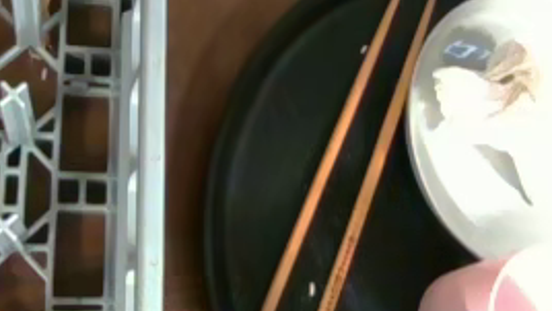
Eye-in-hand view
What's the z-distance of the spot at (415,301) from the camera?
Answer: approximately 0.386 m
Is the spot at (493,114) further away from the camera than the spot at (64,120)? True or false?
Answer: true
What is the depth value of the spot at (361,3)?
Answer: approximately 0.417 m
What's the z-distance of the spot at (221,114) from the camera?
Answer: approximately 0.374 m
In the actual world, the spot at (227,163) is how far from the spot at (221,114)?
Answer: approximately 0.029 m
